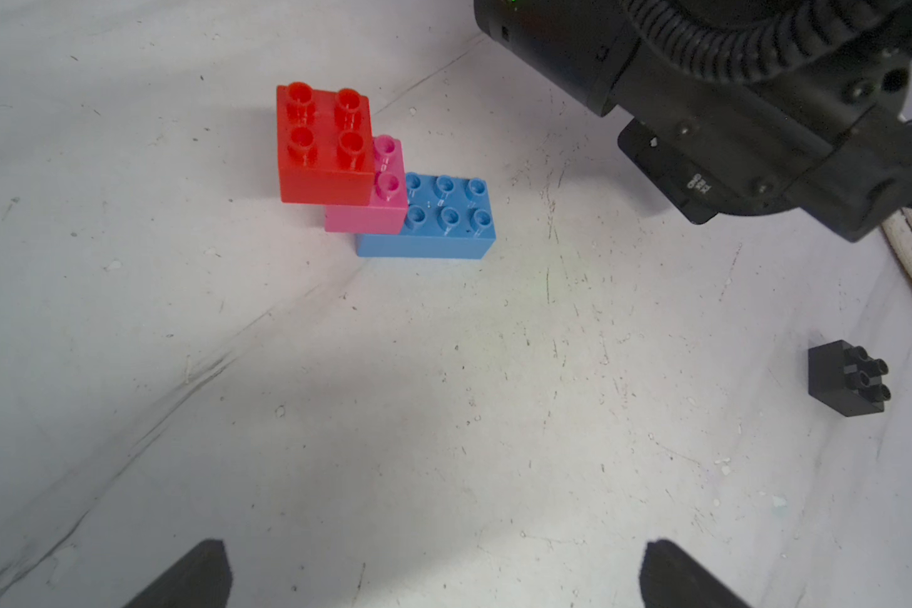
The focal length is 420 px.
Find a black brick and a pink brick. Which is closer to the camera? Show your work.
Black brick: pixel (848, 378), depth ≈ 24.6 cm
Pink brick: pixel (369, 209), depth ≈ 16.3 cm
Depths: 16.3 < 24.6
Closer to the camera: pink brick
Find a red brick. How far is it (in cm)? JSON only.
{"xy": [324, 144], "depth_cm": 14.3}
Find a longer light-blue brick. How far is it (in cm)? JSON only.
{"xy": [435, 221], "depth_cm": 19.3}
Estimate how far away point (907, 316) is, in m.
0.318
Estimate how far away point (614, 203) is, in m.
0.260
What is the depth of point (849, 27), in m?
0.090
